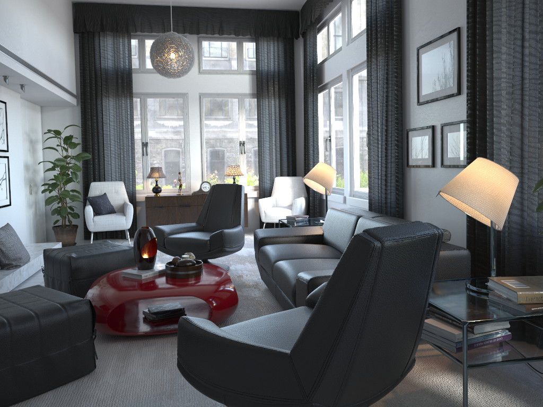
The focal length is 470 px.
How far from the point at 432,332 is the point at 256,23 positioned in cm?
582

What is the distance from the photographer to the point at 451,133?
3364 millimetres

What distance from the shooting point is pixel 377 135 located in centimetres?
442

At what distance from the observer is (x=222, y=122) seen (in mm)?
7034

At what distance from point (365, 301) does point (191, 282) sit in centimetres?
174

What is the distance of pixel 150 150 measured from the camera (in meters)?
6.85

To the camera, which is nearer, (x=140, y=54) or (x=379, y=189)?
(x=379, y=189)

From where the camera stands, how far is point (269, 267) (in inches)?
135

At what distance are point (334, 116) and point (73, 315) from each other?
14.9 feet

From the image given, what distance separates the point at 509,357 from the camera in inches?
72.0

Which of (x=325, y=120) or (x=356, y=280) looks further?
(x=325, y=120)

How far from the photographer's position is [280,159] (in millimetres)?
7067

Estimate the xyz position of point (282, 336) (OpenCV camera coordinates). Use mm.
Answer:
(41, 571, 1763)

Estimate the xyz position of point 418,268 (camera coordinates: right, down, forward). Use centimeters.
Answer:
(45, 26, 145)

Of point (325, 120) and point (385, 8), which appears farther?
point (325, 120)

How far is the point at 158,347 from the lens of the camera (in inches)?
103

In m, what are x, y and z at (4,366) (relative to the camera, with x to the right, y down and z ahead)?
(-1.13, 0.77, 1.99)

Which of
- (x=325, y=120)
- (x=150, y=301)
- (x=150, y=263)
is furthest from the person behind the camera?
(x=325, y=120)

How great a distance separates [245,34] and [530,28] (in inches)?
195

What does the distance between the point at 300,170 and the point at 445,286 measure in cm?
508

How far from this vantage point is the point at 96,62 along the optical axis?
652cm

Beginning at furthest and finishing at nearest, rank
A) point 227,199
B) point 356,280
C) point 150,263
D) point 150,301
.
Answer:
point 227,199
point 150,301
point 150,263
point 356,280

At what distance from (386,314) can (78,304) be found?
5.07ft
